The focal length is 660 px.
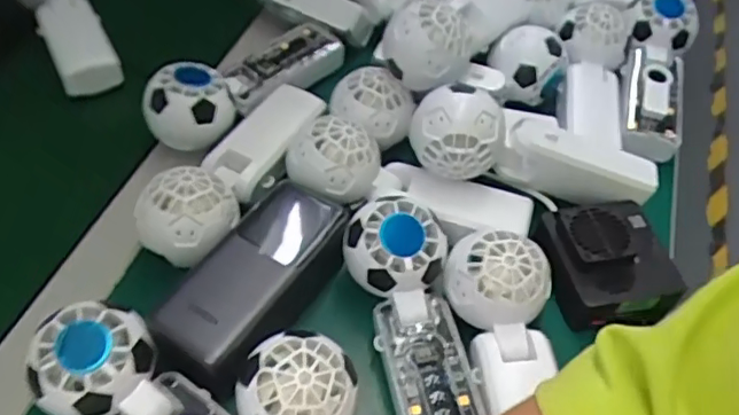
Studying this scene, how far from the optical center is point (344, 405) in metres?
0.34

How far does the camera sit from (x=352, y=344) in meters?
0.43

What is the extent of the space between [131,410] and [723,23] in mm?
2279

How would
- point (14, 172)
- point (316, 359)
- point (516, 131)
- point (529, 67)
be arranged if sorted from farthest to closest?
point (14, 172), point (529, 67), point (516, 131), point (316, 359)

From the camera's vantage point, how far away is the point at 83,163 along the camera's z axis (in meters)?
0.61

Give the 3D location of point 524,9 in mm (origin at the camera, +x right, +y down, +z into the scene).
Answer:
(136, -173, 579)

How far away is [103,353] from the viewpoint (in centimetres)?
34.1

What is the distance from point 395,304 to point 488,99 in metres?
0.15

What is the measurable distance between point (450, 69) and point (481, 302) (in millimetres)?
169

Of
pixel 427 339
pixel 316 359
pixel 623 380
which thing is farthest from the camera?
pixel 427 339

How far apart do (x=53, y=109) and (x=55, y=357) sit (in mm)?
316

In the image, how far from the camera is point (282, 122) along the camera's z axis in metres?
0.52

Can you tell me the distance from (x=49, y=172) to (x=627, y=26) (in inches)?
21.08

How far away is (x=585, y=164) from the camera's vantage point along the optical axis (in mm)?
452

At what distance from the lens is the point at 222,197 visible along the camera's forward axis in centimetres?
41.8

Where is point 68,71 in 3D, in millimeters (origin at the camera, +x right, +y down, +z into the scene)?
(-242, -109, 532)

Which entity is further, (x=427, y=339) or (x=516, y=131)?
(x=516, y=131)

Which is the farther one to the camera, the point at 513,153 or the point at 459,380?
the point at 513,153

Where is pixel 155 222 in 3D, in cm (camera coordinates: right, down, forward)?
(-13.1, 0.9, 40.6)

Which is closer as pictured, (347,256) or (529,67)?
(347,256)

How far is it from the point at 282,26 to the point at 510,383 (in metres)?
0.39

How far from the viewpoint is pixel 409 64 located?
468mm

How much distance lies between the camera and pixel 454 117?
1.387ft
